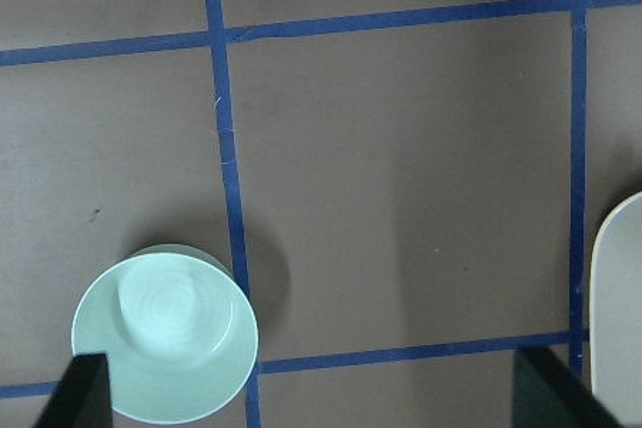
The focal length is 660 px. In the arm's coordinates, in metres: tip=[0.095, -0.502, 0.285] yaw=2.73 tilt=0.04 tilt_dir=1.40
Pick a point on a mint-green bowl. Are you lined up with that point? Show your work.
Mint-green bowl: at (167, 314)
Where the gripper would land: (273, 155)
Error right in the image: about -0.077 m
Error up in the image: about -0.114 m
Image right, in the arm's axes = (cos(yaw), sin(yaw)) = (cos(2.73), sin(2.73)) = (-0.916, 0.400)
Image up, in the arm's axes = (-sin(yaw), cos(yaw)) = (-0.400, -0.916)
Move = error right * image right + error up * image up = -0.077 * (-0.916, 0.400) + (-0.114) * (-0.400, -0.916) = (0.116, 0.074) m
Target = tip + move = (0.095, -0.502) + (0.116, 0.074) = (0.211, -0.428) m
Length of the move = sqrt(0.116^2 + 0.074^2) = 0.138 m
Lined up (within 0.02 m)? 0.138 >= 0.02, so no
